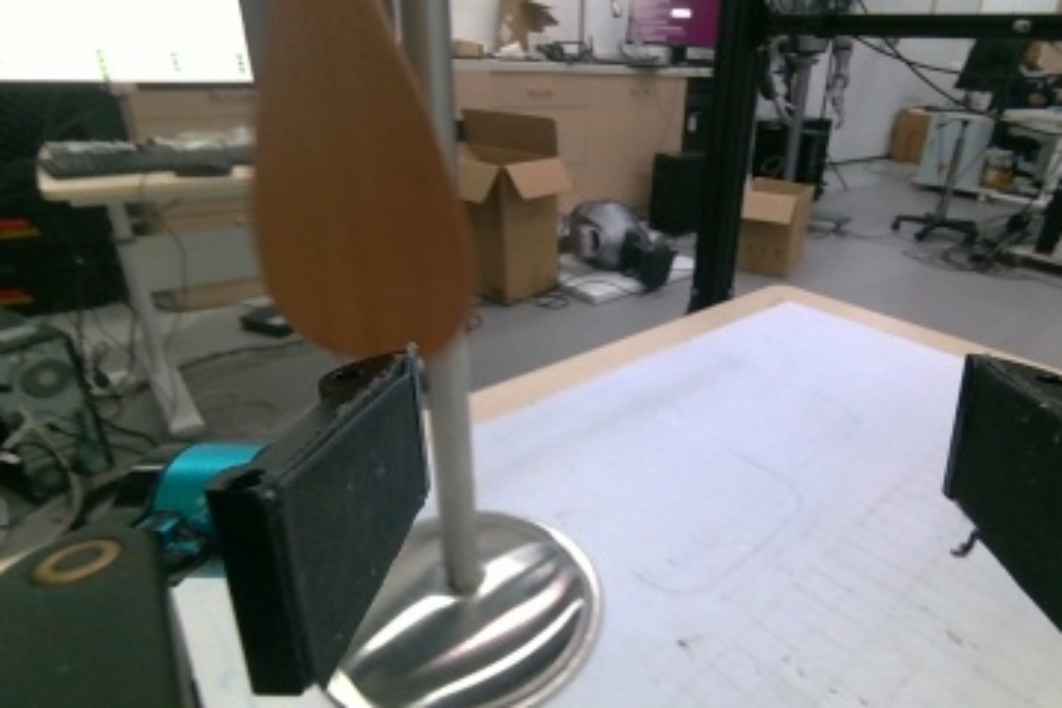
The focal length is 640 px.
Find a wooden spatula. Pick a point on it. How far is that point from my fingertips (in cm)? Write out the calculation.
Where the fingertips would meet: pixel (681, 390), depth ≈ 11.2 cm
Wooden spatula: pixel (358, 219), depth ≈ 17.9 cm
Ahead = object depth - fingertip depth = 17.9 - 11.2 = 6.7 cm
Right of the fingertips ≈ -8.4 cm
Down from the fingertips ≈ -4.4 cm
Total distance = √(ahead² + right² + down²) = √(6.7² + (-8.4)² + (-4.4)²) = 11.6 cm
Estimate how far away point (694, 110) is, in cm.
366.6
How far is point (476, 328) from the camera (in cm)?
222.8
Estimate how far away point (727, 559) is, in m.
0.381
